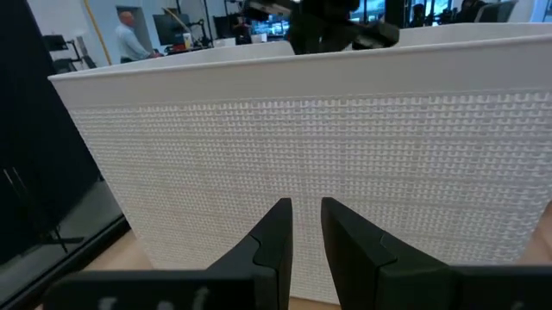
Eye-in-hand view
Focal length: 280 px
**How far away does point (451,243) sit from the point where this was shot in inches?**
7.3

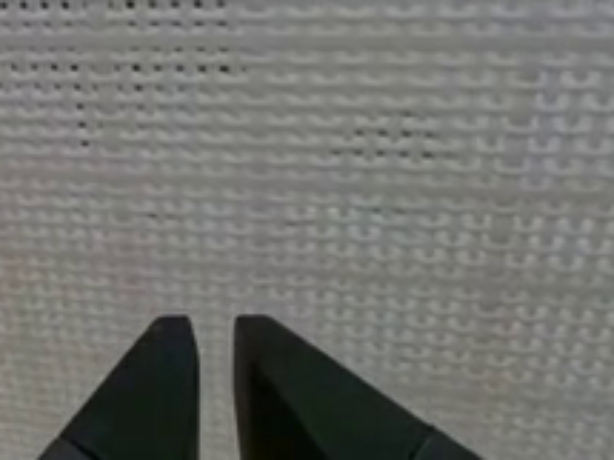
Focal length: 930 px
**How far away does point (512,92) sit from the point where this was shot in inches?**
6.1

